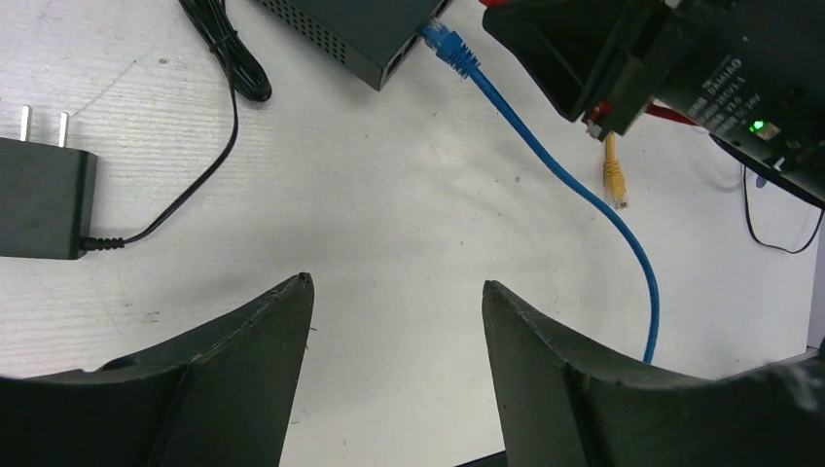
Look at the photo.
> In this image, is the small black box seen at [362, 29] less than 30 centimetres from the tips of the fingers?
yes
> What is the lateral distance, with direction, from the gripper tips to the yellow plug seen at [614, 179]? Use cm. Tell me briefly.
About 18.2 centimetres to the right.
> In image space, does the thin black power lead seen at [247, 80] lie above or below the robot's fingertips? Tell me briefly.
The thin black power lead seen at [247, 80] appears above the robot's fingertips in the shot.
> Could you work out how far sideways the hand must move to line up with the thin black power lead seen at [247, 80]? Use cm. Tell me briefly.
Should be 8.2 centimetres to the left.
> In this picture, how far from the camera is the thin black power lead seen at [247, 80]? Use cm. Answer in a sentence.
It's 22.2 centimetres away.
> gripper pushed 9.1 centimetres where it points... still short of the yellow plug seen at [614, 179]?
yes
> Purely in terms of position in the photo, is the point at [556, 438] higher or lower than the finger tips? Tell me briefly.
The point at [556, 438] is lower in the photo.
